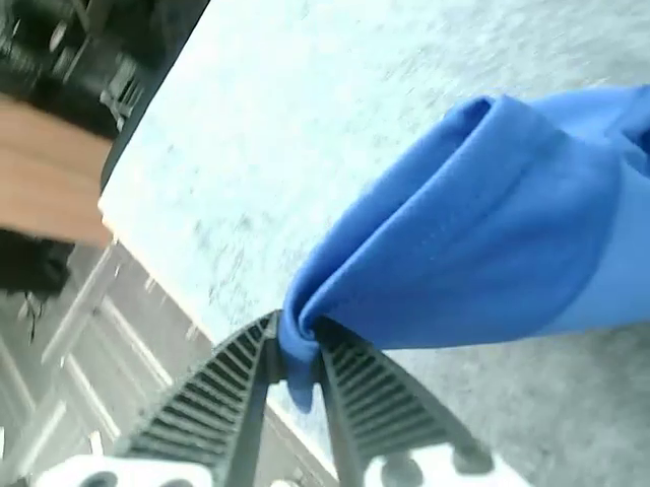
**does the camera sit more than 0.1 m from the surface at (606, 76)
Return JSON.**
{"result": true}

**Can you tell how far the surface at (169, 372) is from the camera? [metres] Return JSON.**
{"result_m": 1.30}

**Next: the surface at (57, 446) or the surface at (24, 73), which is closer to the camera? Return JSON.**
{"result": "surface at (24, 73)"}

